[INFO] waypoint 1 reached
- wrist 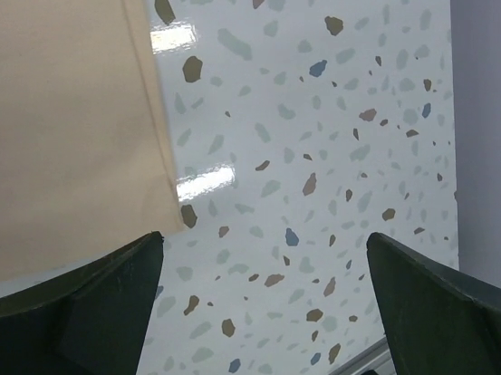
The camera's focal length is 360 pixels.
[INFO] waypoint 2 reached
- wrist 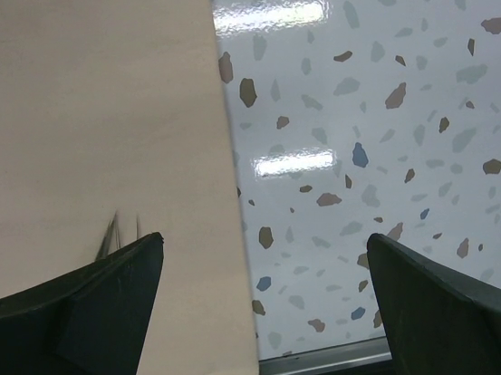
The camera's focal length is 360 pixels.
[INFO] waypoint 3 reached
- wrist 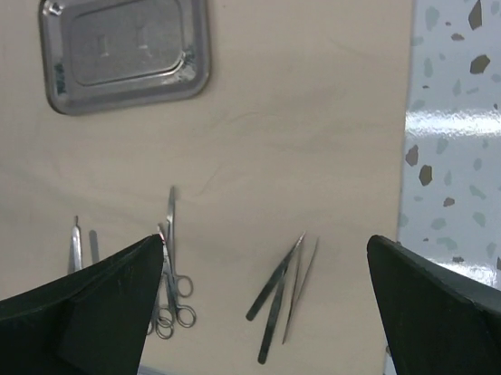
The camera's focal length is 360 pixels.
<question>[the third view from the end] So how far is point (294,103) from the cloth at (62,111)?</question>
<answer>About 0.176 meters.</answer>
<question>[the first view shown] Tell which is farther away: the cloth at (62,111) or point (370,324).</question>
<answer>Point (370,324).</answer>
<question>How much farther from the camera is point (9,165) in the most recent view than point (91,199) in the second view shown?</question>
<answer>0.266 meters.</answer>
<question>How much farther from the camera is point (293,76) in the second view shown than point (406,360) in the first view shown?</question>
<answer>0.158 meters.</answer>
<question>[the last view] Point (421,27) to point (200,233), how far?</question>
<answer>About 0.321 meters.</answer>
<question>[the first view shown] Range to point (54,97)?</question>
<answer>About 0.234 meters.</answer>
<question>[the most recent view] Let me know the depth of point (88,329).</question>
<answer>About 0.088 meters.</answer>
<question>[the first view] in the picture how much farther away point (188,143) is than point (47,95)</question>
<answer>About 0.044 meters.</answer>
